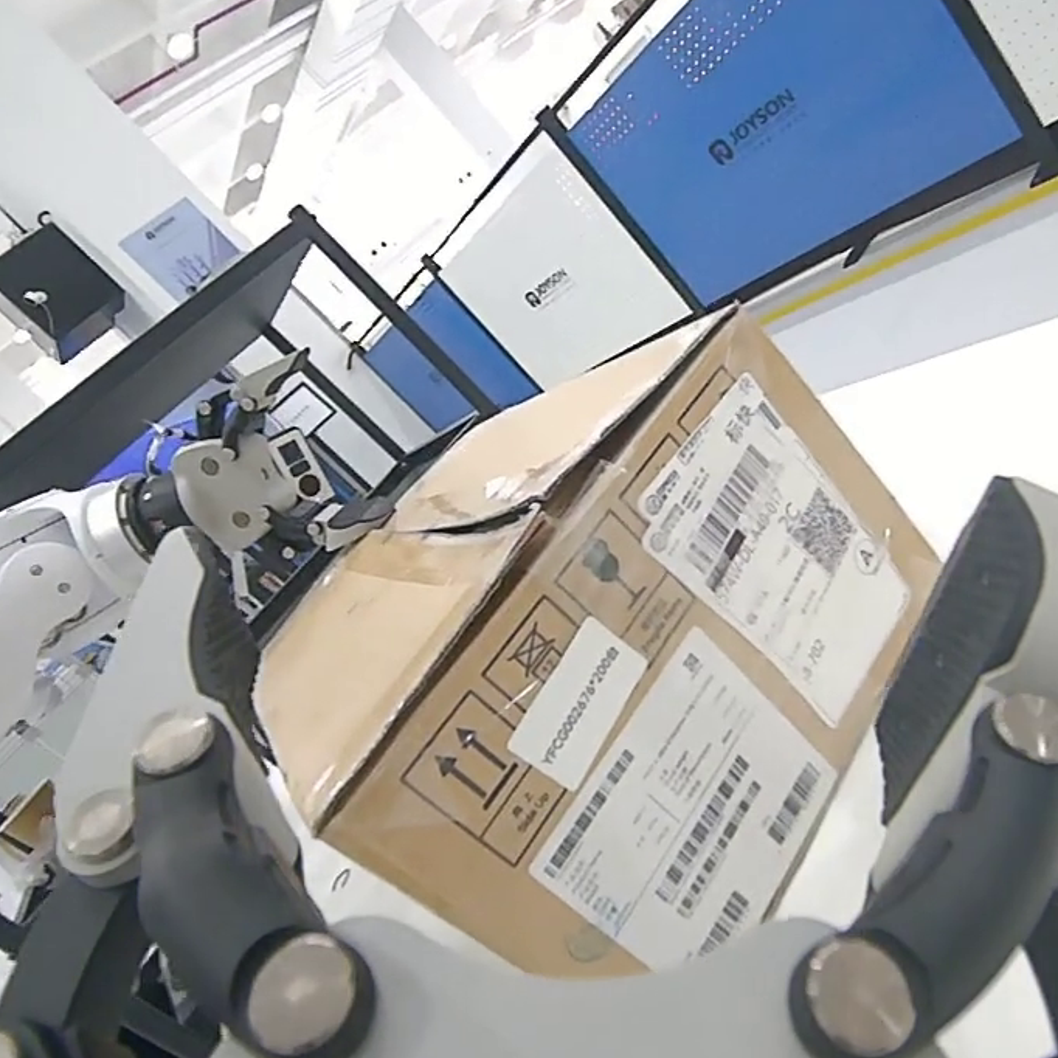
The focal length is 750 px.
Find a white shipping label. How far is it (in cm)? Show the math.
Position in the image: (601, 670)
Endpoints: (540, 769), (617, 638)
Size in pixels = √((617 - 540)² + (769 - 638)²) = 152 px
True size ≈ 4.6 cm
Distance = focal length · true size / size in pixels = 750 · 4.6 / 152 = 22.7 cm
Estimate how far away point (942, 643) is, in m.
0.096
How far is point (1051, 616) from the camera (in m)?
0.081
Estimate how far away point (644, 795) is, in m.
0.251
